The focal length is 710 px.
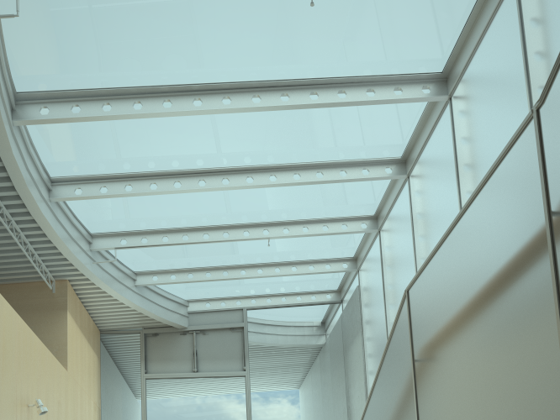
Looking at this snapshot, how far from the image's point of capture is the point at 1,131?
722 cm

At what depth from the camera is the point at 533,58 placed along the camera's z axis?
6.20m

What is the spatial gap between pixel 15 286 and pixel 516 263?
9.80 meters

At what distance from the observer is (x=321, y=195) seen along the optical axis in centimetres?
1051

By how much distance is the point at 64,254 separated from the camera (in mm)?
9951

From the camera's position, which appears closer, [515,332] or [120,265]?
[515,332]

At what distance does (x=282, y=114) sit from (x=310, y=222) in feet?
9.66

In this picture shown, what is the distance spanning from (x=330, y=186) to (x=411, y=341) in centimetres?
680

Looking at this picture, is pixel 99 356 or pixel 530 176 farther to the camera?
pixel 99 356

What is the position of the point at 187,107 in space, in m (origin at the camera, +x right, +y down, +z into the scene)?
(-0.93, -0.97, 7.90)

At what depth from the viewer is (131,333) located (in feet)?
45.1

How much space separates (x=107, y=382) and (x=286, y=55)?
26.2 feet

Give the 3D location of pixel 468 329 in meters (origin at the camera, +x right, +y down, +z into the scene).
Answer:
(0.74, 0.45, 2.77)

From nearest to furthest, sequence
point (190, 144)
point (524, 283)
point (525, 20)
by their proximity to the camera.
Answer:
point (524, 283)
point (525, 20)
point (190, 144)

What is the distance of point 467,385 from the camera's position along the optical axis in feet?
8.97

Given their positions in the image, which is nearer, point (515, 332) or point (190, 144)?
point (515, 332)

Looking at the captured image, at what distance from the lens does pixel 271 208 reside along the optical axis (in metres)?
10.7

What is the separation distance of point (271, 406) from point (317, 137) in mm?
6164

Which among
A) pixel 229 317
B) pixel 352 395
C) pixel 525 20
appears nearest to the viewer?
pixel 525 20

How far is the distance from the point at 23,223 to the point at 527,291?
793 centimetres

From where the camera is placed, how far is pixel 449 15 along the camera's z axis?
743 cm

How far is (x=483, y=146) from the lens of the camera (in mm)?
7164

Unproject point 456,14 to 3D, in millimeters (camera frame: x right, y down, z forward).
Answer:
(1630, -1712, 7430)
